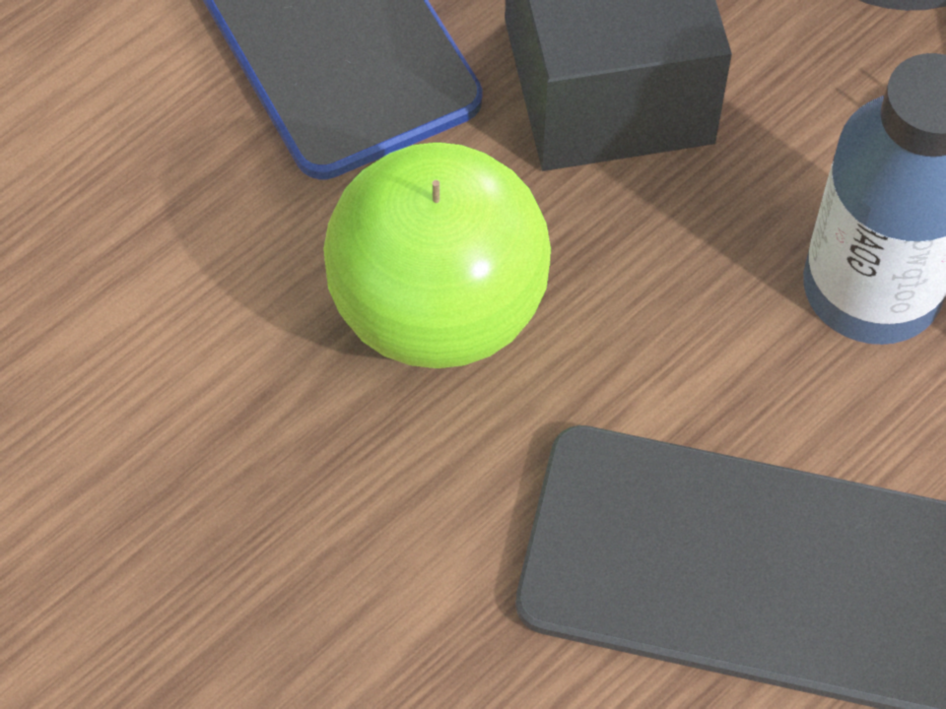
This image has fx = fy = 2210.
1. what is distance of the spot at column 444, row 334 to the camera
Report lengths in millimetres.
717 mm
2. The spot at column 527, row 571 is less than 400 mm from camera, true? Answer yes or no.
no
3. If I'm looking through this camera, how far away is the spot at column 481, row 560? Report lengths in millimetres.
729 mm
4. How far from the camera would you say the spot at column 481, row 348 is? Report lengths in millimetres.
728 mm
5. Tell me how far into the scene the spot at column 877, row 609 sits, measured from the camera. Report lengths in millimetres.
712 mm
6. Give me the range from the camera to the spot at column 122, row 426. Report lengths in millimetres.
751 mm
